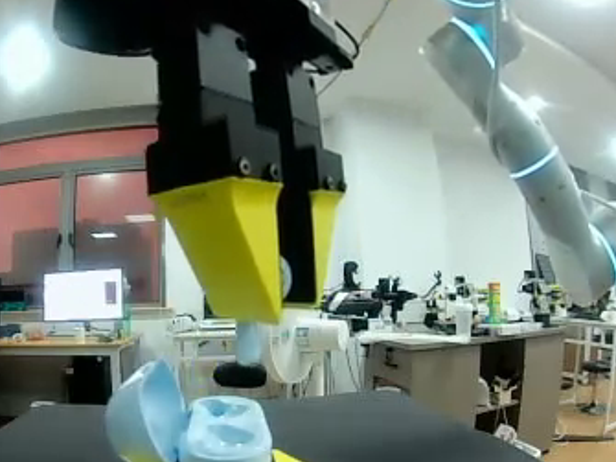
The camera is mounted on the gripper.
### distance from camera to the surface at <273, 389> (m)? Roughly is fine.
1.9 meters

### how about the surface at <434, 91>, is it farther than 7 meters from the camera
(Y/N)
N

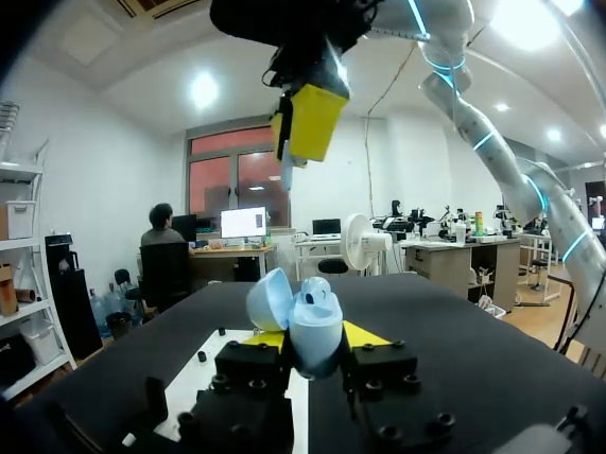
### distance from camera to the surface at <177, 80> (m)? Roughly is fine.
1.7 meters

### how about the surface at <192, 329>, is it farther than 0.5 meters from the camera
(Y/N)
N

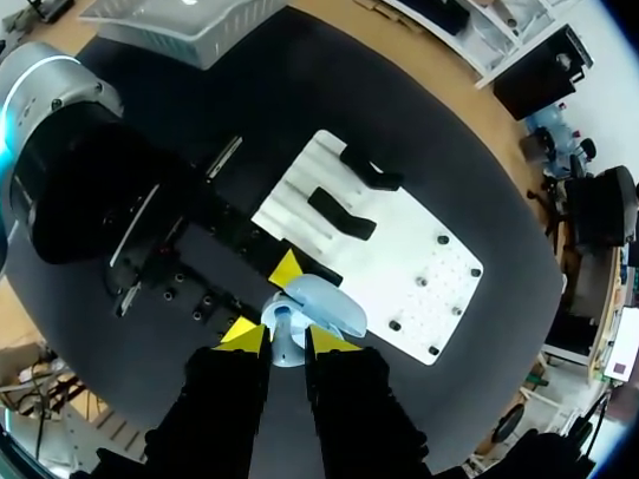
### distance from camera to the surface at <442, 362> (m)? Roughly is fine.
0.3 meters

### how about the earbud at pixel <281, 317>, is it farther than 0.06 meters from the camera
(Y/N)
Y

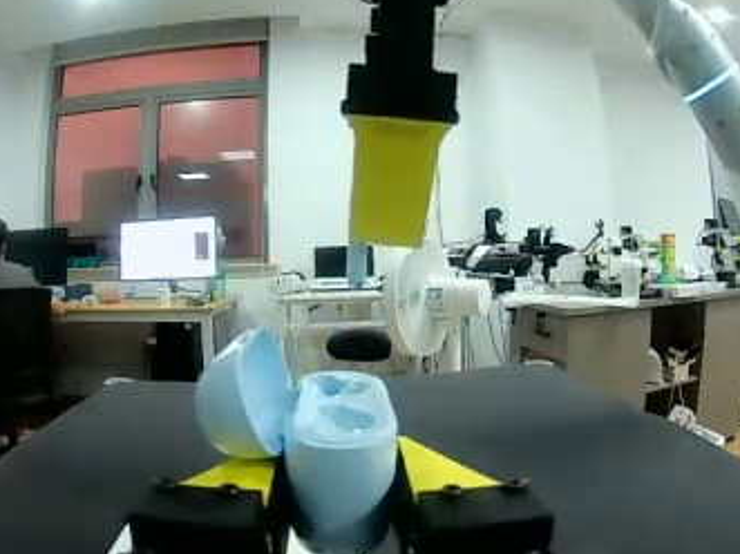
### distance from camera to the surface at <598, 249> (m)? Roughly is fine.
2.4 meters

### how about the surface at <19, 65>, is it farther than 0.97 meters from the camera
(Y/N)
Y

